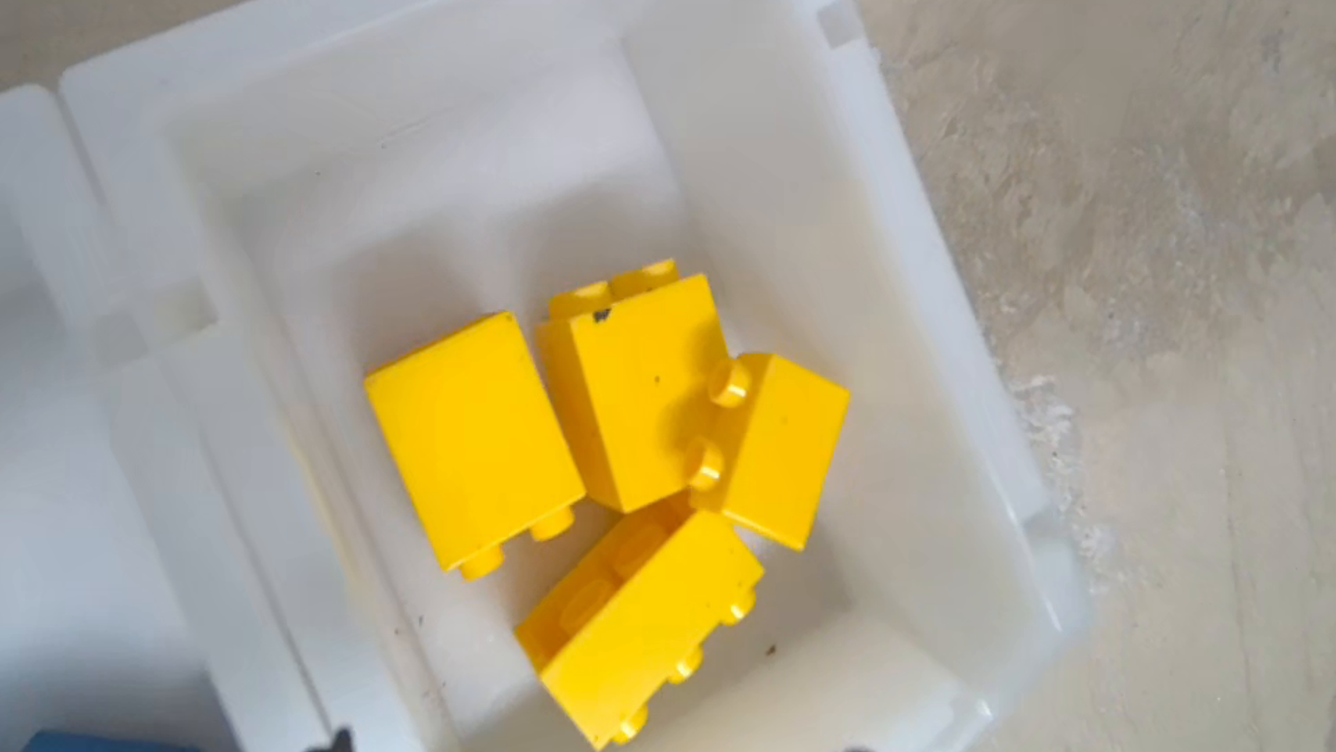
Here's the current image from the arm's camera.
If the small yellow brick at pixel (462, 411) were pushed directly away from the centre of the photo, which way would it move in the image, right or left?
left
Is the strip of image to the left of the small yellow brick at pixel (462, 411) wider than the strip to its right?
no
